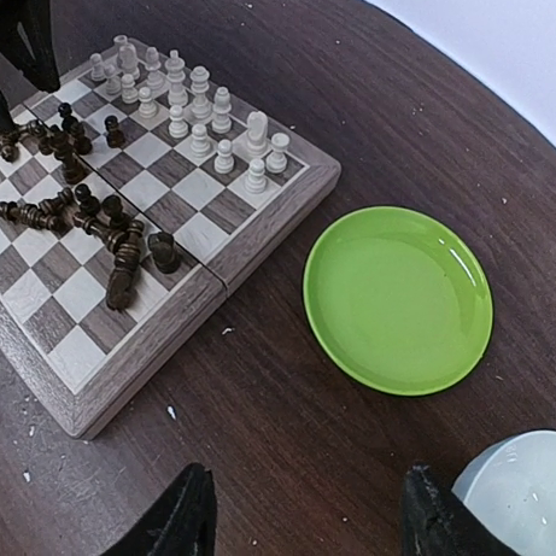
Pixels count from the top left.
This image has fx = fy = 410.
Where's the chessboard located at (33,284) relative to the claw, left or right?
left

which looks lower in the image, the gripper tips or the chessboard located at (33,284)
the gripper tips

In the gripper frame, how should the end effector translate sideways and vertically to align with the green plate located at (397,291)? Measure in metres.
0.072 to the right and 0.056 down

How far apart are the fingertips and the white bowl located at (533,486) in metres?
0.223

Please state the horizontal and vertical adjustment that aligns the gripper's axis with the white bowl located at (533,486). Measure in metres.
0.156 to the right and 0.139 down

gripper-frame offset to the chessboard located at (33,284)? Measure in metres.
0.190 to the left, 0.025 down and 0.156 forward

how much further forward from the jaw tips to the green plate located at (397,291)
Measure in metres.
0.210

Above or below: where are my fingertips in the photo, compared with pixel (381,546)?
above

